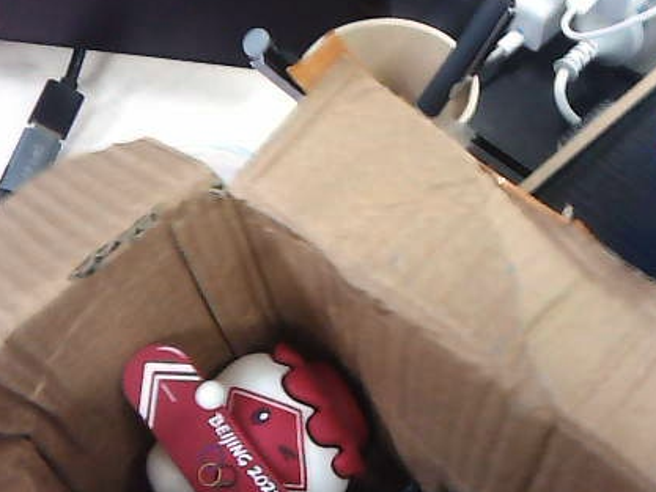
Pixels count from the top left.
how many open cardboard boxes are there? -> just one
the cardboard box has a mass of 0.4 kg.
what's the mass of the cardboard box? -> the cardboard box has a mass of 0.4 kg.
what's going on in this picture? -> it's a close view into an open brown box with a red and white olympic-themed item inside, with a cup-like container, some cables and other stuff on the desk behind it.
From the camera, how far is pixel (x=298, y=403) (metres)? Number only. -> 0.238
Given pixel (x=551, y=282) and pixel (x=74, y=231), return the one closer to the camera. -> pixel (x=551, y=282)
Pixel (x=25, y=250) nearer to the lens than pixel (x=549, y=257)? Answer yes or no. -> No
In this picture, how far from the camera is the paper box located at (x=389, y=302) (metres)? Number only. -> 0.188
